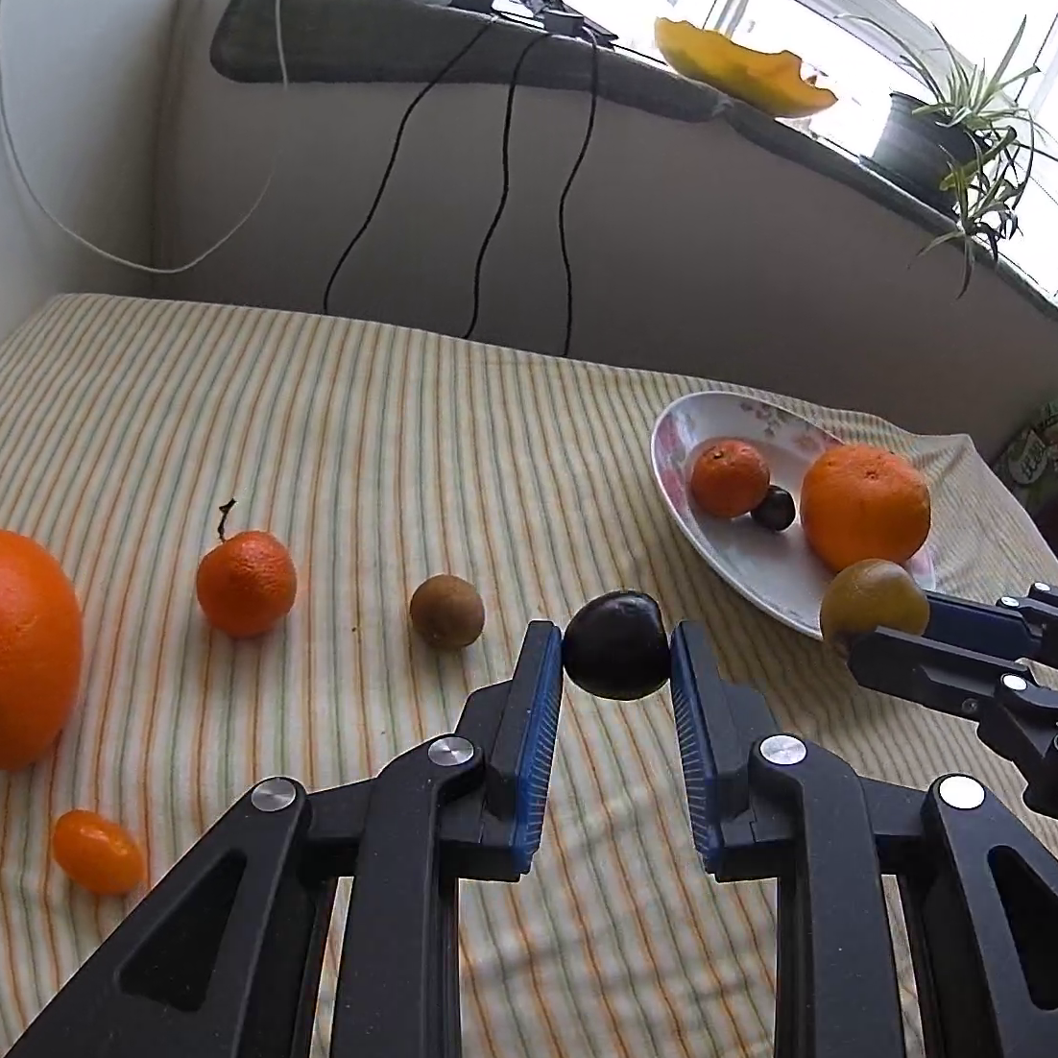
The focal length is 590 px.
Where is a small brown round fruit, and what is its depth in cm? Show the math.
Location: (444, 609)
Endpoints: (420, 585), (475, 639)
Span in the image = √((475 − 420)² + (639 − 585)²) = 77 px
Real span ≈ 2.6 cm
Depth = focal length × real span / span in the image = 590 × 2.6 / 77 = 19.9 cm
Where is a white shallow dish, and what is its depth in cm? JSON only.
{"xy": [774, 569], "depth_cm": 28.7}
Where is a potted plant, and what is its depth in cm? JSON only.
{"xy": [988, 171], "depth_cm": 44.4}
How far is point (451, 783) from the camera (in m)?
0.072
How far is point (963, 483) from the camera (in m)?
0.470
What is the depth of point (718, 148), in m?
0.442
